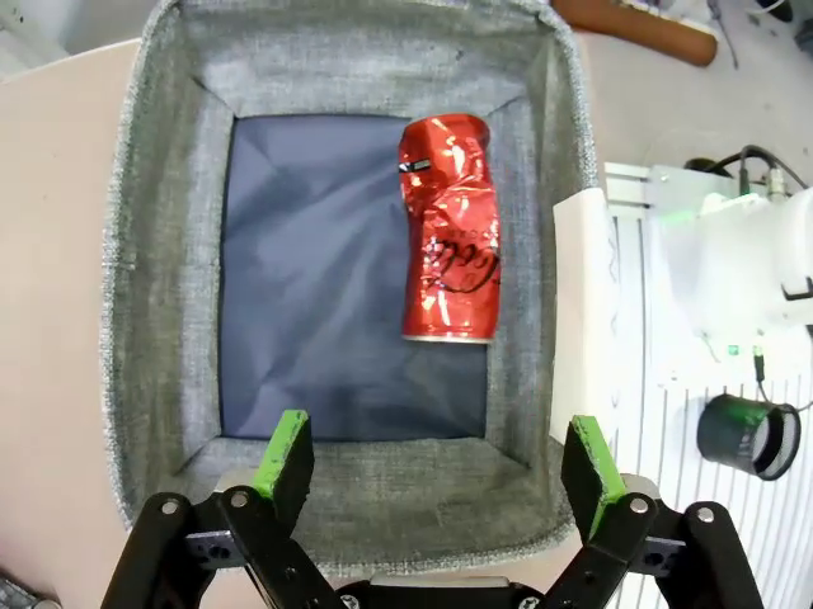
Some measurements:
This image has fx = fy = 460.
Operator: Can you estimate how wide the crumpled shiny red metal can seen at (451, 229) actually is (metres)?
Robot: about 0.046 m
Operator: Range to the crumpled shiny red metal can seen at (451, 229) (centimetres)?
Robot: about 22.4 cm
